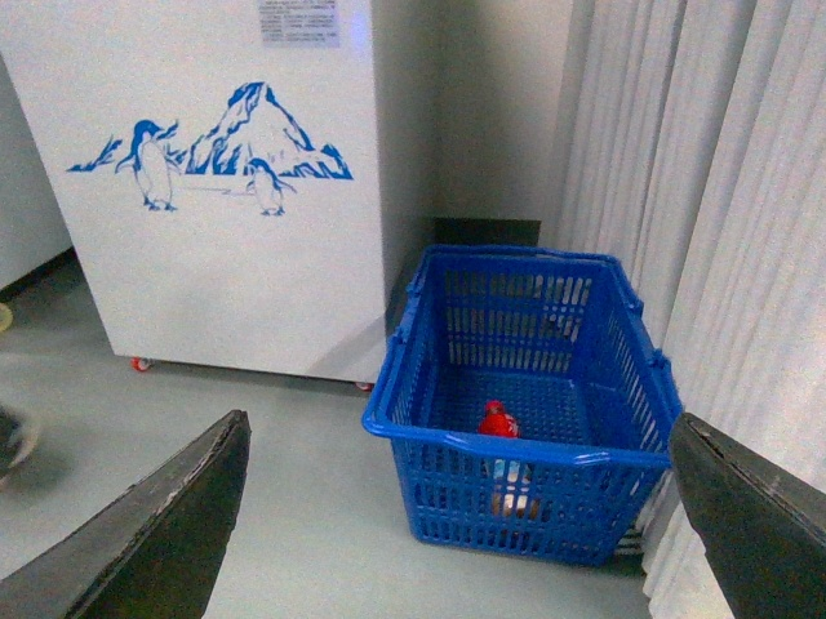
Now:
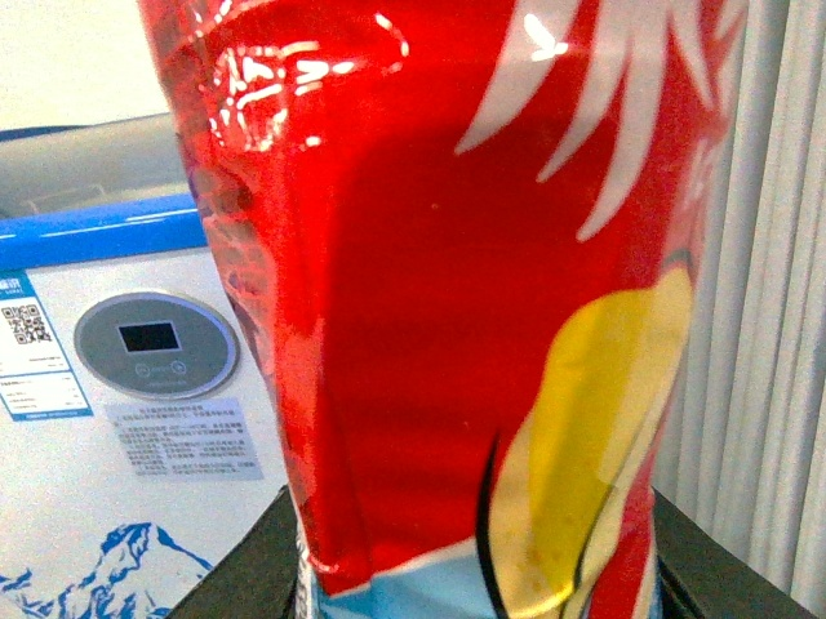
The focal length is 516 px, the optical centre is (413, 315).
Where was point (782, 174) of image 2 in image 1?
out of view
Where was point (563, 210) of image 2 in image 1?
out of view
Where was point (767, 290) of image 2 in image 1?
out of view
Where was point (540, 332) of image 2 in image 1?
out of view
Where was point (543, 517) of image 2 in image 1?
out of view
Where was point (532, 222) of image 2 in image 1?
out of view
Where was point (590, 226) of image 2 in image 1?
out of view
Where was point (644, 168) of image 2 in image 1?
out of view
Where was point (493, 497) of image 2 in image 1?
out of view
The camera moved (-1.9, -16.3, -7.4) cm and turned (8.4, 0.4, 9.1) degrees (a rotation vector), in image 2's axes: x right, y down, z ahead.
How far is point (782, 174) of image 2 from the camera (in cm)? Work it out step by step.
Match in image 1: out of view, so can't triangulate
Estimated depth ~ 40.2 cm
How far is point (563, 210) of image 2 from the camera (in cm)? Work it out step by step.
Match in image 1: out of view, so can't triangulate
Estimated depth ~ 6.1 cm
